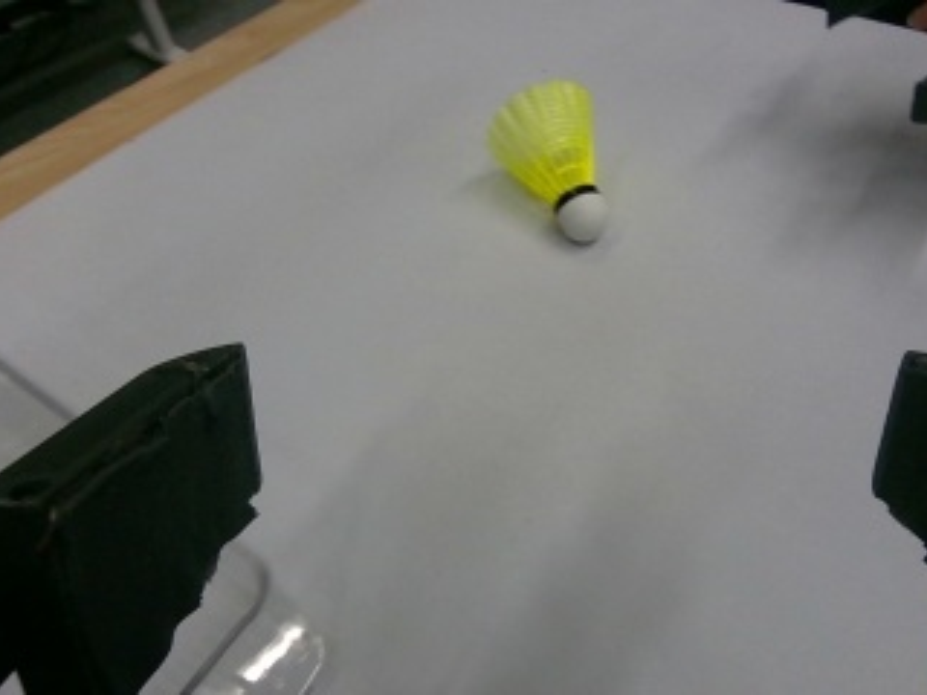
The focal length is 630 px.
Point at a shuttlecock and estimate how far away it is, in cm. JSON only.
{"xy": [551, 137], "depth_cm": 33.2}
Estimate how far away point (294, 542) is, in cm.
24.2
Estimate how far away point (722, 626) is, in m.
0.22
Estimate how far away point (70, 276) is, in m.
0.33
